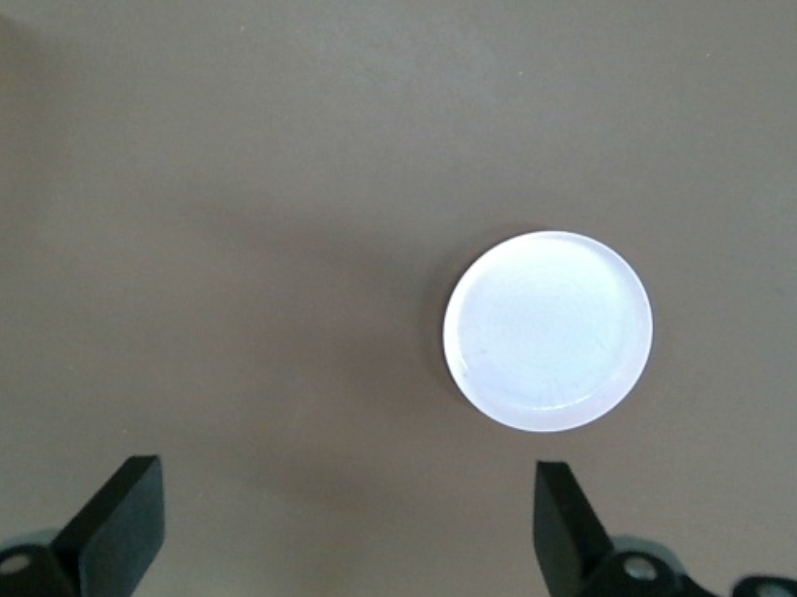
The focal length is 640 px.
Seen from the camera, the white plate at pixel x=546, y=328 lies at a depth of 57 centimeters.
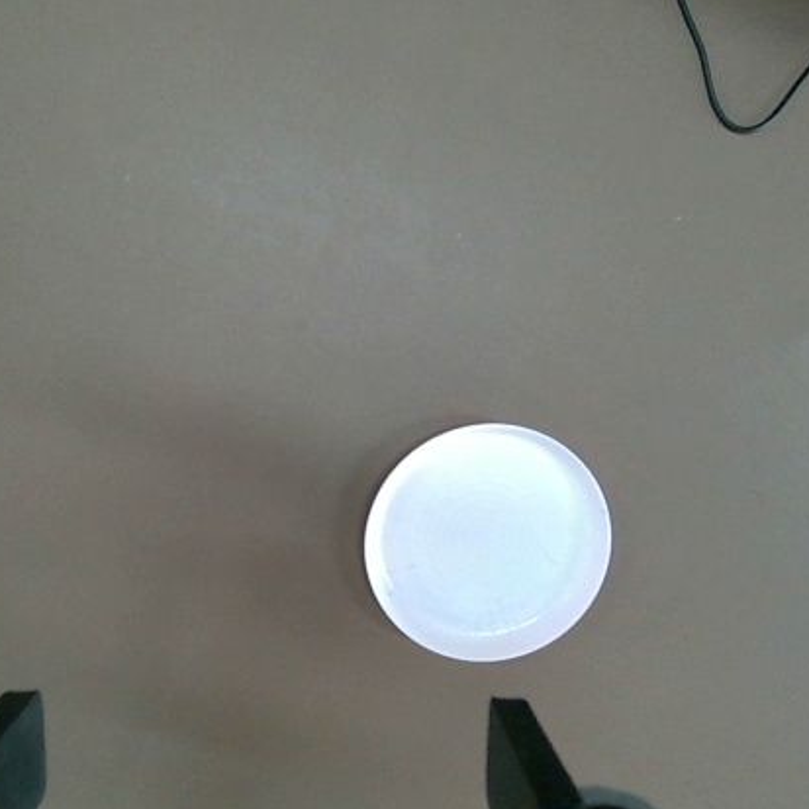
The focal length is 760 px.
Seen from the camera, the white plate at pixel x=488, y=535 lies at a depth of 58 centimeters.
